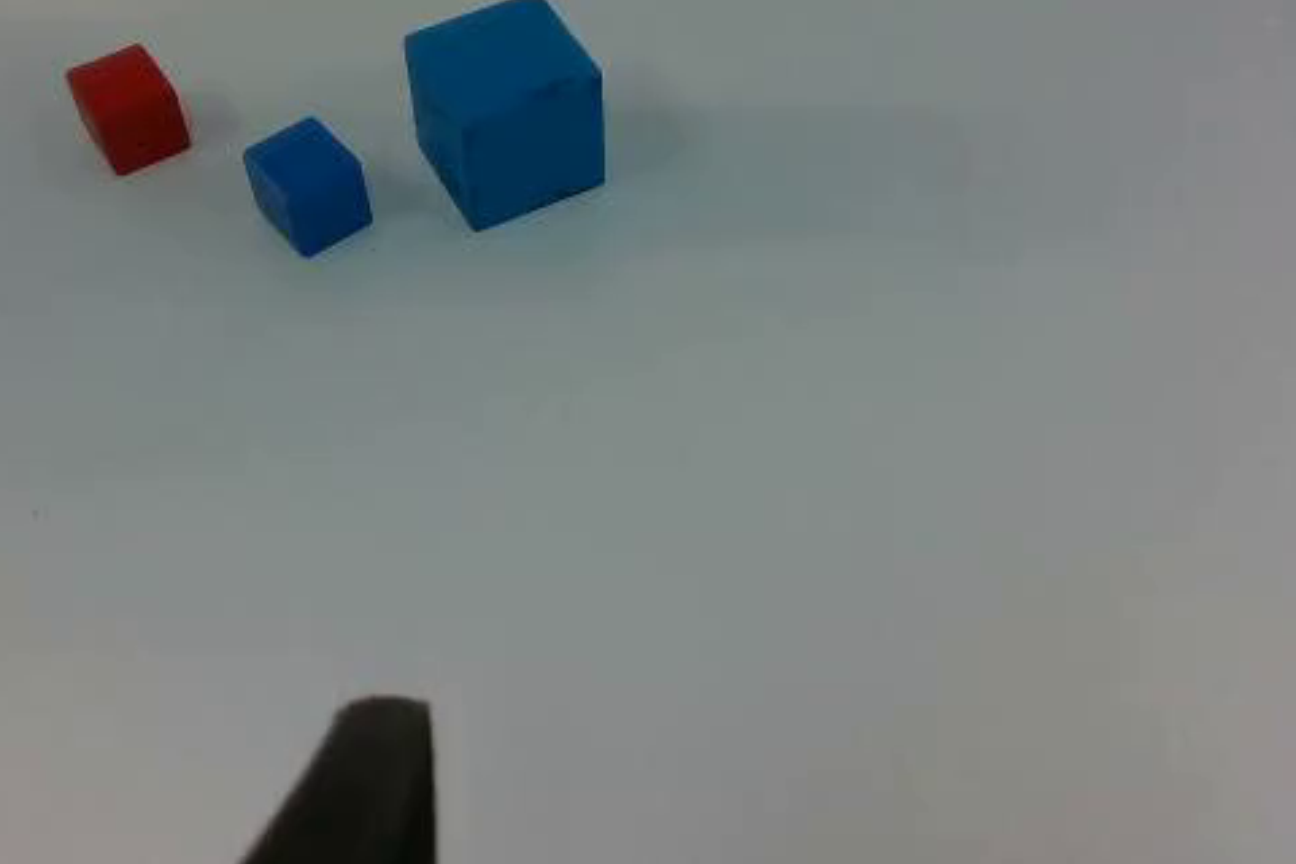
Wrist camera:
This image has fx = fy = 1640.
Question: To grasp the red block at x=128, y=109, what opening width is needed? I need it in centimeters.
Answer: 3.3 centimeters or so.

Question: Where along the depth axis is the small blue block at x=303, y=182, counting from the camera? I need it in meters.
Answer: Its depth is about 0.527 meters.

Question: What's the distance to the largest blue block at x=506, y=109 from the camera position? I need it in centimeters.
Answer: 51.3 centimeters or so.

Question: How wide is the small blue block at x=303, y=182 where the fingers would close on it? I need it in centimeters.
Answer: Around 3.8 centimeters across.

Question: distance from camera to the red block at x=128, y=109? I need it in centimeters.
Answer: I'd estimate 55.8 centimeters.

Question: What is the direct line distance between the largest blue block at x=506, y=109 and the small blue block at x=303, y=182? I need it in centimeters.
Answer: I'd say 7.0 centimeters.

